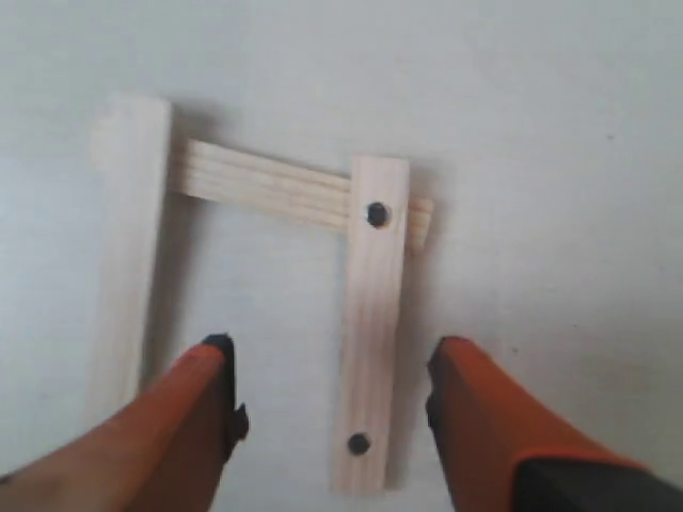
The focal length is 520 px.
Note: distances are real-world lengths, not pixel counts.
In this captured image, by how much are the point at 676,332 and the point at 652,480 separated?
0.135 metres

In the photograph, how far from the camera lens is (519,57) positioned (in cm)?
17.9

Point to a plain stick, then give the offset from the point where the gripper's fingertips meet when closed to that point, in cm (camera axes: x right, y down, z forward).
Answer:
(129,245), offset (-6.6, -2.8, 4.7)

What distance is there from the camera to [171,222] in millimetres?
176

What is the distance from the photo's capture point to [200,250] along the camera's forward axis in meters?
0.177

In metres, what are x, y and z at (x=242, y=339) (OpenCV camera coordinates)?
(-0.033, 0.036, 0.178)

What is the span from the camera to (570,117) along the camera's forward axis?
179 millimetres

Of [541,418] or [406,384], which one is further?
[406,384]

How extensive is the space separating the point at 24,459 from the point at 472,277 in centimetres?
16.2

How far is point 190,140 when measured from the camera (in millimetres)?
169

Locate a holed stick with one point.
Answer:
(374, 321)

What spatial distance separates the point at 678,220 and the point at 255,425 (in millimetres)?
158

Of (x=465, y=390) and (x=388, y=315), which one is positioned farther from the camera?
(x=388, y=315)

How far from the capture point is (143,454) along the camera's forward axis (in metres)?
0.071

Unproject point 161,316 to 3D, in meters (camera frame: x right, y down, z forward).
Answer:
(-0.060, 0.028, 0.177)

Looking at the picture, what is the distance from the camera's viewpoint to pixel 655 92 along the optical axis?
179mm

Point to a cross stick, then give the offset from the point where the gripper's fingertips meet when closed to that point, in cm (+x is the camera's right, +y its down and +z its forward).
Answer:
[268, 185], offset (-2.3, -4.8, 5.1)

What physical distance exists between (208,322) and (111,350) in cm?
3.1

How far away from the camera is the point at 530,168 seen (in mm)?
179
